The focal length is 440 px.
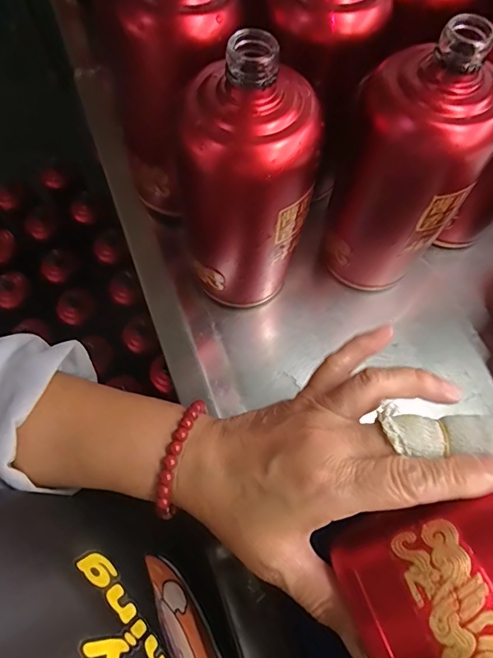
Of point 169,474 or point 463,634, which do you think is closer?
point 463,634

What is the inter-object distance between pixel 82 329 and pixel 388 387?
0.693m

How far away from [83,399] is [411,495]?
0.187m

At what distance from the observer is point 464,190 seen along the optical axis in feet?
0.867

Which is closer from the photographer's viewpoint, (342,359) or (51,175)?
(342,359)

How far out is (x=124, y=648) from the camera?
0.185 metres

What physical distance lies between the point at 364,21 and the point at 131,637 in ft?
1.182

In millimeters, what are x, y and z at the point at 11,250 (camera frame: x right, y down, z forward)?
(-475, -159, 897)

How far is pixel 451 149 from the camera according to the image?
246 mm

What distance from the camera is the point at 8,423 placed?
24.0cm

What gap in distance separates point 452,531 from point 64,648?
16.3cm

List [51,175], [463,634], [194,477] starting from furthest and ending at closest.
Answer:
[51,175]
[194,477]
[463,634]

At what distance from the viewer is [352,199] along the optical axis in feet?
1.007

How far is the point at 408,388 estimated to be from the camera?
0.223 meters

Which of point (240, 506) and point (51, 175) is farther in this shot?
point (51, 175)

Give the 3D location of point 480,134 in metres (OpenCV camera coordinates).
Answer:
(0.128, -0.106, 0.242)

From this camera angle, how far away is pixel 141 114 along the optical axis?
0.322m

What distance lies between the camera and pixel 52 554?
0.681 feet

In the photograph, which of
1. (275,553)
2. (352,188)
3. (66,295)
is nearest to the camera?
(275,553)

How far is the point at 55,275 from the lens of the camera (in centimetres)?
83.9

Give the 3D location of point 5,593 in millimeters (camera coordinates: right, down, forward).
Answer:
(-94, 103, 173)

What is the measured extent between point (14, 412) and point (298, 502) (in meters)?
0.159
